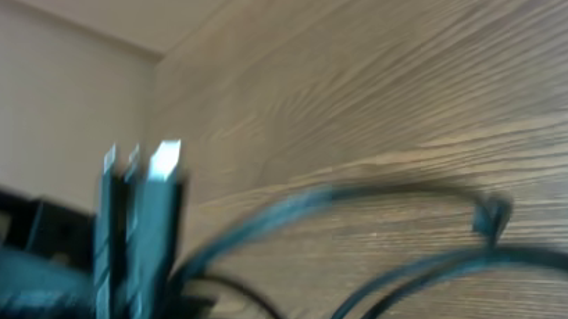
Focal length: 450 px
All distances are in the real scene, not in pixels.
What's the length of the vector from the spot at <146, 258> to the spot at <442, 67>? Roughly is fine.
Answer:
15 in
What's the length of the vector from the spot at <68, 85> to the spot at <204, 178>? Roughly is fine.
Answer:
17 in
What's the length of the vector from the spot at <550, 189> to the spot at <520, 254>? Roughly is fine.
Answer:
2 in
What's the camera's distance to the spot at <146, 258>? Roughly is fine.
Answer:
5 in
